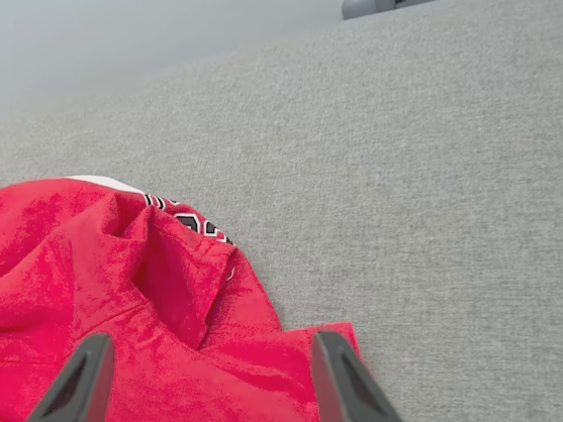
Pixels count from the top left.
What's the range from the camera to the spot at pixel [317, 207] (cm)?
roughly 26.4 cm
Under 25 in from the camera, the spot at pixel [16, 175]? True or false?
true
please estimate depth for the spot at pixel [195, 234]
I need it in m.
roughly 0.236 m
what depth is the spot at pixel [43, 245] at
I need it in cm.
roughly 26.0 cm
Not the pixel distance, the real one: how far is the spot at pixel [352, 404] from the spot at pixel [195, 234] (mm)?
roughly 160 mm
